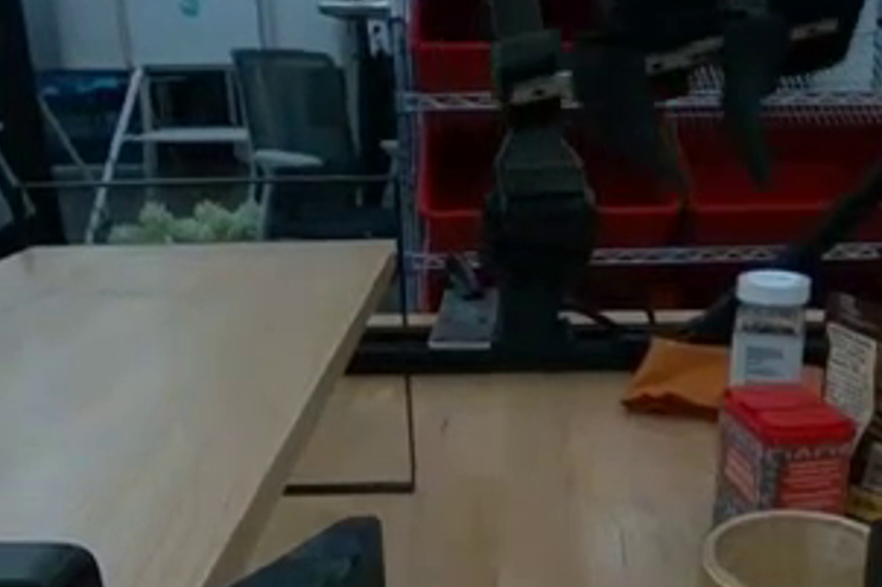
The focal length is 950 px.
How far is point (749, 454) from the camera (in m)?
0.46
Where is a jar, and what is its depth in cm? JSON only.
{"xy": [775, 290], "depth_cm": 58.8}
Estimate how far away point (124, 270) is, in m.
0.45
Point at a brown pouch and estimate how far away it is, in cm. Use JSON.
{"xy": [877, 378], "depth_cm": 45.7}
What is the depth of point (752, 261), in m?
2.08
